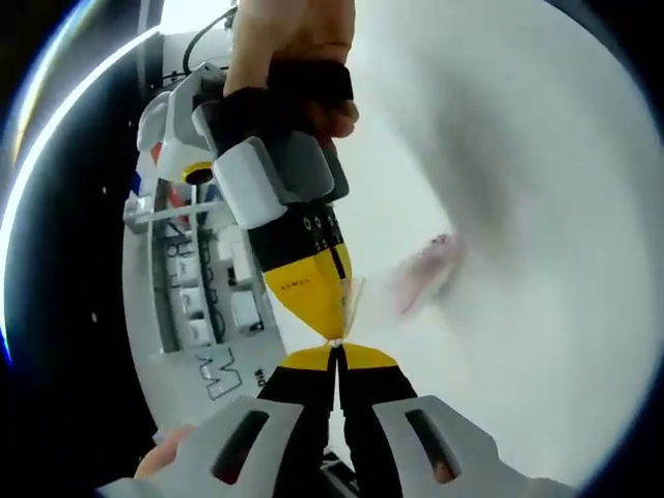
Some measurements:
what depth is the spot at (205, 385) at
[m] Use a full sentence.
The range from the camera to the spot at (205, 385) is 1.89 meters.
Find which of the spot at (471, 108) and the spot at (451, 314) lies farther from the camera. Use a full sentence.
In terms of distance to the camera, between the spot at (471, 108) and the spot at (451, 314) the larger belongs to the spot at (451, 314).
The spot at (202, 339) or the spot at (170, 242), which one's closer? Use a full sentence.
Comparing the spot at (170, 242) and the spot at (202, 339), the smaller distance from the camera belongs to the spot at (202, 339).
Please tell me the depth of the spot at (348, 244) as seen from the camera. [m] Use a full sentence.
The distance from the camera to the spot at (348, 244) is 0.31 meters.
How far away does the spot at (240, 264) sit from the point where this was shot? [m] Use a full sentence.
Relative to the camera, the spot at (240, 264) sits at a depth of 2.23 meters.
